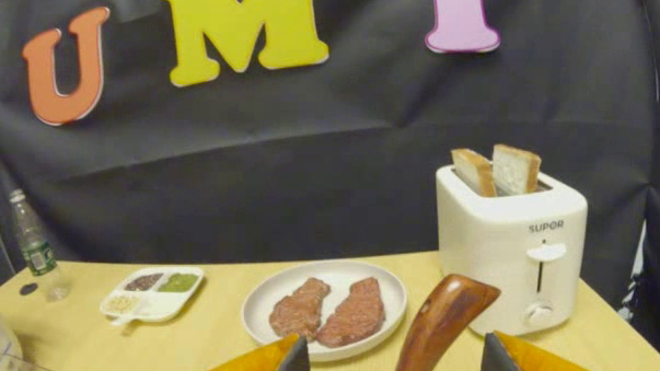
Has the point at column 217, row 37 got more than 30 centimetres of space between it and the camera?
Yep.
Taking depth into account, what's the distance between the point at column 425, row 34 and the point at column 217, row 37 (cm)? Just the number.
43.3
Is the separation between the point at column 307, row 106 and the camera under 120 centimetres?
Yep.
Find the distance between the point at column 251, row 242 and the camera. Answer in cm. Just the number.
79.0
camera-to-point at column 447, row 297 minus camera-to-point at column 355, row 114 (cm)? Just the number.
-55.1
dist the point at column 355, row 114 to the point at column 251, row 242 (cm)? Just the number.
39.7
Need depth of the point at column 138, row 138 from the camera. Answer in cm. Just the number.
70.7
